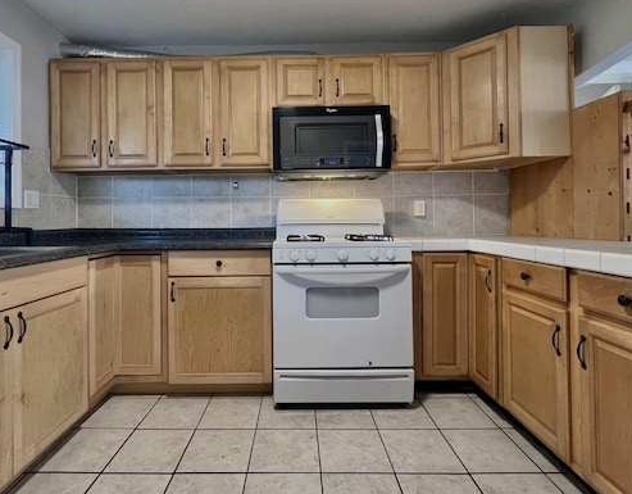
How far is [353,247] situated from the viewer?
2.06m

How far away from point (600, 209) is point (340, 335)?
1484mm

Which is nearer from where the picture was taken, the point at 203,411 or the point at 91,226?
the point at 203,411

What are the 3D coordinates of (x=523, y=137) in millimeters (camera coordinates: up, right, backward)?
(617, 1163, -2148)

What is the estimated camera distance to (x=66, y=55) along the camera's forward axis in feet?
7.76

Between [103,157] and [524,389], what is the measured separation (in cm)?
264

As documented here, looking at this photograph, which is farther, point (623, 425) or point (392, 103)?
point (392, 103)

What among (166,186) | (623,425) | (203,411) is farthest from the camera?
(166,186)

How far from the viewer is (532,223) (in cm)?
252

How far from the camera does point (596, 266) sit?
1291 millimetres

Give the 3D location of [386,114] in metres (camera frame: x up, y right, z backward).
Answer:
(0.82, 0.43, -2.34)

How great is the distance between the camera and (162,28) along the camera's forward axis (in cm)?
236

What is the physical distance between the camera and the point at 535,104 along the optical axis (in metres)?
2.14

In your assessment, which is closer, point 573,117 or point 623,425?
point 623,425

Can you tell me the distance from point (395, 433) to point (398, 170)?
1.53 m

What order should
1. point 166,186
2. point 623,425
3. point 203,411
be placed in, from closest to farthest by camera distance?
point 623,425 → point 203,411 → point 166,186

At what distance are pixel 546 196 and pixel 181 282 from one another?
2232 mm

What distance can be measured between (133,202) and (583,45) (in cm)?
297

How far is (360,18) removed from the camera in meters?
2.29

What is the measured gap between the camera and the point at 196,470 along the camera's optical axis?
62.4 inches

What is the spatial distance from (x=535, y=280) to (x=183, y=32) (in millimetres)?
2478

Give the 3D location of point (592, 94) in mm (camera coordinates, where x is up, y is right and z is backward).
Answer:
(1505, 2711, -3736)

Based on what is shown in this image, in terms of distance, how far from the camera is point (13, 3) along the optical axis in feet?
6.60
